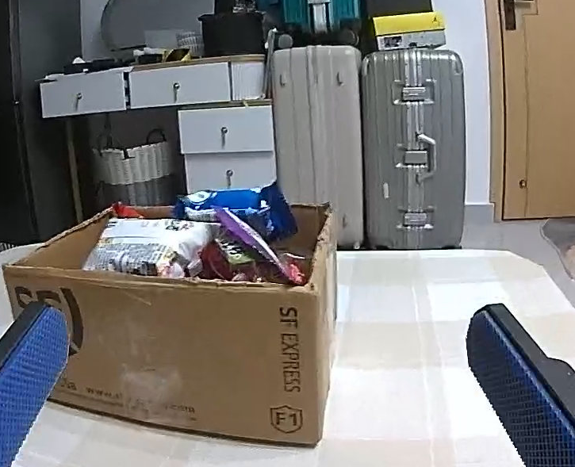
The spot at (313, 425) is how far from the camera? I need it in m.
0.3 m
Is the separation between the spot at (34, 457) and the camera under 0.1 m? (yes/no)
no
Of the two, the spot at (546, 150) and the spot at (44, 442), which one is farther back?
the spot at (546, 150)
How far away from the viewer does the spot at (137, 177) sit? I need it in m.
2.0 m
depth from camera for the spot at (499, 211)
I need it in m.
2.3 m
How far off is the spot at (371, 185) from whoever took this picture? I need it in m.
1.8 m
